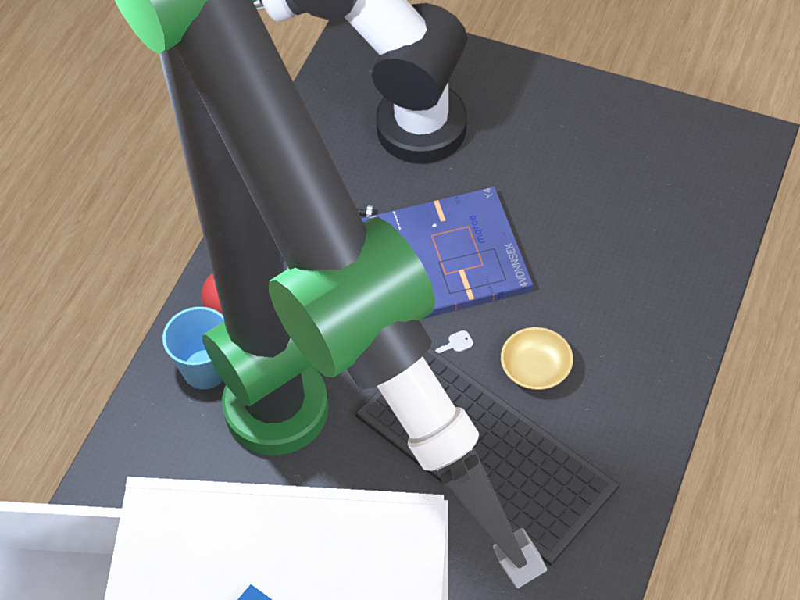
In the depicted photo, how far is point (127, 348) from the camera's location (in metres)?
2.761

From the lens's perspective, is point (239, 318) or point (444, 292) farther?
point (444, 292)

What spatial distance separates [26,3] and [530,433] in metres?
1.970

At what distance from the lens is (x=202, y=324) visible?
1.816 meters

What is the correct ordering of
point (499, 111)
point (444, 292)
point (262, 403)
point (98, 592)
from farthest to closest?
point (499, 111), point (444, 292), point (262, 403), point (98, 592)

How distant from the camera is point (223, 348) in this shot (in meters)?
1.624

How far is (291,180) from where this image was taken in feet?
3.904

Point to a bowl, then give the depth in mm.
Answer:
(537, 358), 1833 mm

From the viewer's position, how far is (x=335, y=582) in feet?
3.882

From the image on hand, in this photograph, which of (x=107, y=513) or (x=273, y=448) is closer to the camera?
(x=107, y=513)

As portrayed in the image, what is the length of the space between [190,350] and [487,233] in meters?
0.415

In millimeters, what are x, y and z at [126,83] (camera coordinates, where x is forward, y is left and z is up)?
(3122, 580, 458)

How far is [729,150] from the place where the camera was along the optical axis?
2009mm

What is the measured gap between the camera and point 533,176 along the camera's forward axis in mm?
1993

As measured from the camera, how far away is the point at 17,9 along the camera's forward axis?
3250 millimetres

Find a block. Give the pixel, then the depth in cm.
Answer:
[530, 556], 128.8 cm

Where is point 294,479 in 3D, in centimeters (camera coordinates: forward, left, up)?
(175.5, 12.6, -21.4)

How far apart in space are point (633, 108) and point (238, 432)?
735mm

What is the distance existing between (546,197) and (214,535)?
90.4 centimetres
